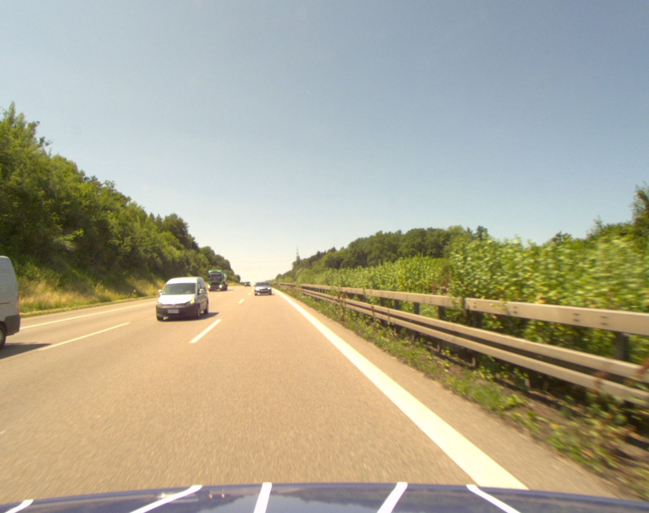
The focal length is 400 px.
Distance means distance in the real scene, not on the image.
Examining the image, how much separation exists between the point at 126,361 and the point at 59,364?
4.93 feet

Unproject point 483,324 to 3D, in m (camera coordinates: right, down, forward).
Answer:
(2.18, 0.98, 6.00)

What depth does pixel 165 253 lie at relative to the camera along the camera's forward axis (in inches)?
2988

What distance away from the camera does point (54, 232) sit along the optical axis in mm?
36267

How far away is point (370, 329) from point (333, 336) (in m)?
1.12

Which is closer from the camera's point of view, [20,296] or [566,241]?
[20,296]

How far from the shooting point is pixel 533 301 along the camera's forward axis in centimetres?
535

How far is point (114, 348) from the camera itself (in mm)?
9679

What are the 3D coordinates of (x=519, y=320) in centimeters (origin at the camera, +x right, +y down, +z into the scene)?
(232, 80, 523)

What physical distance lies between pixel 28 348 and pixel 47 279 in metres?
24.7

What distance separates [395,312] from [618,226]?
32312 mm

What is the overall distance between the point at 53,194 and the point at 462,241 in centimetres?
5220

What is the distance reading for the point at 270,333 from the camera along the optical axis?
1230 cm

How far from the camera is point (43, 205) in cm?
3353

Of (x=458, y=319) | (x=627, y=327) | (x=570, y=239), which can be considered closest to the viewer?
(x=627, y=327)

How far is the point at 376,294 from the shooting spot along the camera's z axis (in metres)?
12.3

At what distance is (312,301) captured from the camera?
25211 millimetres

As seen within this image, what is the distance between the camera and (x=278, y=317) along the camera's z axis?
678 inches

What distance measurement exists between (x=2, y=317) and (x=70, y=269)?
32254mm

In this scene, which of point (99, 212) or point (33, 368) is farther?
point (99, 212)

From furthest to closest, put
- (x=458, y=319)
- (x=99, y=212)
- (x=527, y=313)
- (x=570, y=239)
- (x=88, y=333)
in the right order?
(x=99, y=212) → (x=570, y=239) → (x=88, y=333) → (x=458, y=319) → (x=527, y=313)

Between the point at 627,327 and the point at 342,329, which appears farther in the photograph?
the point at 342,329

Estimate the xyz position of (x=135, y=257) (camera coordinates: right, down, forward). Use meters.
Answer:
(-28.95, 0.16, 57.17)
